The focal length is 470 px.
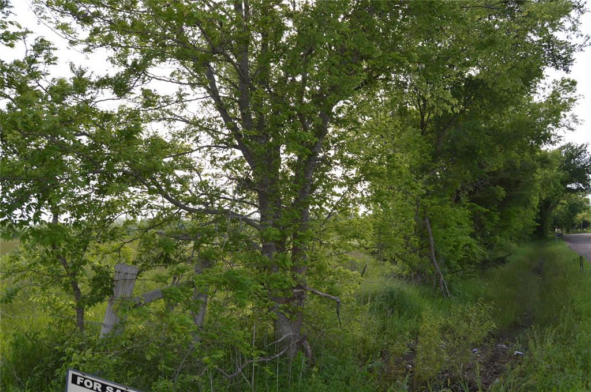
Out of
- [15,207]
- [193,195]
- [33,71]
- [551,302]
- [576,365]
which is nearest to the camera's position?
[15,207]

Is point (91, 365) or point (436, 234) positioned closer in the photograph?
point (91, 365)

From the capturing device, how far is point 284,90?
6.68 metres

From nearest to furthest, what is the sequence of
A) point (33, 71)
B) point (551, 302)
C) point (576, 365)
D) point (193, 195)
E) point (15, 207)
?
1. point (15, 207)
2. point (33, 71)
3. point (193, 195)
4. point (576, 365)
5. point (551, 302)

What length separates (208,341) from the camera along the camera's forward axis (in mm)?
5211

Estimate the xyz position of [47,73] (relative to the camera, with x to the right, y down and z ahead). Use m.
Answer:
(-2.88, -1.42, 5.44)

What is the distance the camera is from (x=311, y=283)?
7117 mm

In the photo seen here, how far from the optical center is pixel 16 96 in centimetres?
489

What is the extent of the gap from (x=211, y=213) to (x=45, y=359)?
9.34ft

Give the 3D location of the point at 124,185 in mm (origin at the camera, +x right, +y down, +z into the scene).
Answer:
(-1793, -112, 4910)

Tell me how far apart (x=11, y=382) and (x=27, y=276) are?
131 cm

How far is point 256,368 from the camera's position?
678 centimetres

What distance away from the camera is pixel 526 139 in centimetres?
1520

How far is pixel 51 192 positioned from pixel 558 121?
16395mm

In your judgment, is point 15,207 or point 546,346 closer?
point 15,207

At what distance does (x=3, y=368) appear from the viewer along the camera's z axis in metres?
5.95

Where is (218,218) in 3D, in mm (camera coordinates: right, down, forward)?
(-1017, 293, 6188)

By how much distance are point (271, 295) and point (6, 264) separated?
3558mm

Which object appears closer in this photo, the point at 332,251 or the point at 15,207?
the point at 15,207

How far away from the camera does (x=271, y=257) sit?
6797 millimetres

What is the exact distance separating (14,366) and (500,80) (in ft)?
34.6

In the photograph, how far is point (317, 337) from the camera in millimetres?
7199

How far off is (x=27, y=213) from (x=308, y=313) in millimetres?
4544
